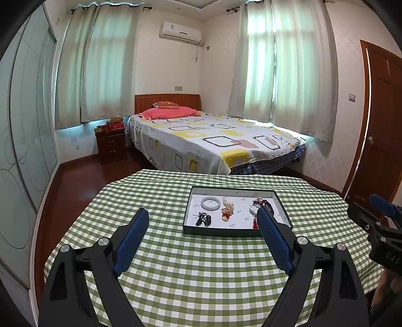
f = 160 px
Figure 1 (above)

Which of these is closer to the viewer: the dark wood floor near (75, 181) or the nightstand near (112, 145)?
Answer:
dark wood floor
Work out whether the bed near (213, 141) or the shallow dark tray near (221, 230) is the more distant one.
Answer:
bed
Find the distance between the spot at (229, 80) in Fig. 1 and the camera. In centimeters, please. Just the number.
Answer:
233
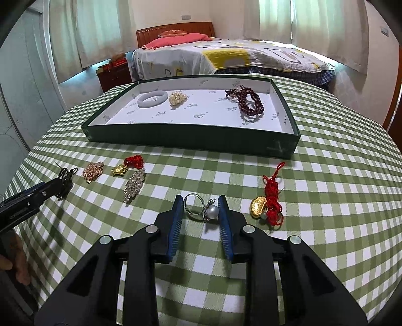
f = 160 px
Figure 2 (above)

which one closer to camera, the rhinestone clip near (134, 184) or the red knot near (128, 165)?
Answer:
rhinestone clip
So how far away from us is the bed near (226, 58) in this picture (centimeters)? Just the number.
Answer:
51
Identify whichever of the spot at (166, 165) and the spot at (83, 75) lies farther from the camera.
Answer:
spot at (83, 75)
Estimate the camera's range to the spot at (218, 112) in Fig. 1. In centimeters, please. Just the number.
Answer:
271
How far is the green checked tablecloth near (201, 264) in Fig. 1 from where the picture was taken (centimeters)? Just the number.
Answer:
32
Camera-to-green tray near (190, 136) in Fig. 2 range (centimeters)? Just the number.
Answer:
17
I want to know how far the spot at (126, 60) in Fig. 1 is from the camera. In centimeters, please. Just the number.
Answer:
177
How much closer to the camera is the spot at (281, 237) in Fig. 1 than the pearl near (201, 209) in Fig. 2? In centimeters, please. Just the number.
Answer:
6
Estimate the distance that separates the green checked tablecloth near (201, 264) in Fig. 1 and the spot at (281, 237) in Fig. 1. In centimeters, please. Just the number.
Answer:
31
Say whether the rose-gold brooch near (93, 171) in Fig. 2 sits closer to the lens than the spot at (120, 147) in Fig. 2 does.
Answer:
Yes.
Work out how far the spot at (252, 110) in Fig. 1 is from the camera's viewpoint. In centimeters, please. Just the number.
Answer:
202
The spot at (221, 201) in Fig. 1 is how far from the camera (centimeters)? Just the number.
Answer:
56
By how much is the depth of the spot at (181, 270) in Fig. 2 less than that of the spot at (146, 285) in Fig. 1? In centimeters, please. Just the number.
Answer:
16
